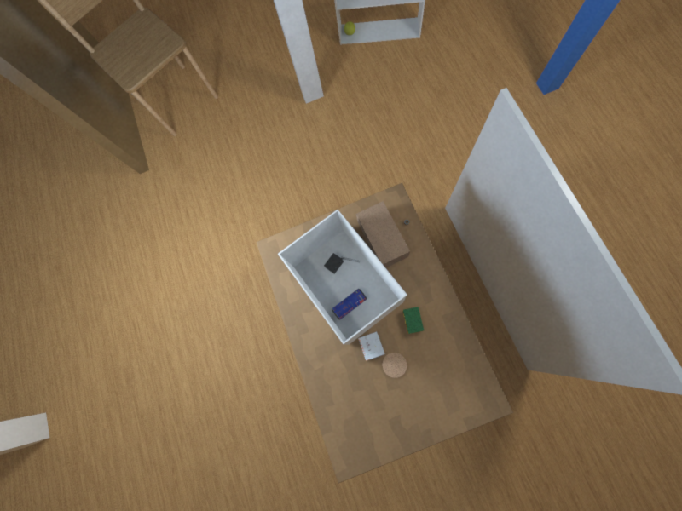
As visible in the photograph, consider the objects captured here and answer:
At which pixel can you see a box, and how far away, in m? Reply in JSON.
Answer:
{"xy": [383, 234], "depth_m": 1.368}

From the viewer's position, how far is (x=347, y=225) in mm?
1287

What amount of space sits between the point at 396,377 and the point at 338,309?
1.064 ft

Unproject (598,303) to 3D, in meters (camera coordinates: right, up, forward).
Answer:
(0.776, -0.145, 1.092)

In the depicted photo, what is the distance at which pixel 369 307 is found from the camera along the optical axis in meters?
1.395

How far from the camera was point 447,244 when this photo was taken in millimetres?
2071

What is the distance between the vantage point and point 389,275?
1.209 m

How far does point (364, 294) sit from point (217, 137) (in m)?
1.638

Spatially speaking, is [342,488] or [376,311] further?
[342,488]

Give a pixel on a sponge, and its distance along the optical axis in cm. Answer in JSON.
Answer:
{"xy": [413, 320], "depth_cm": 134.2}

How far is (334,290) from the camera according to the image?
1.425 meters

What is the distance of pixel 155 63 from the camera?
202.4 centimetres

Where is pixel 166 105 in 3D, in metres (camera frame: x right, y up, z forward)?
(-1.206, 1.041, 2.512)

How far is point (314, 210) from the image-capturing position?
2.206 m

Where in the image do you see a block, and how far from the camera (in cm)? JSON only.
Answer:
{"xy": [333, 263], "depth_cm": 140.3}

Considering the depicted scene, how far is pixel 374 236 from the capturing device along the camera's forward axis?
1370 mm

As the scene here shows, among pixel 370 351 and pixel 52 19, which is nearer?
pixel 370 351

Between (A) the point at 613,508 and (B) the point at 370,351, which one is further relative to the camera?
(A) the point at 613,508

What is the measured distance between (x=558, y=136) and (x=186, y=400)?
2635 millimetres

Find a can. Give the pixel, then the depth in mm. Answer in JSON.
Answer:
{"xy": [349, 304], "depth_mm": 1353}

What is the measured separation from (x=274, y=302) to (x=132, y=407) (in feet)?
3.198
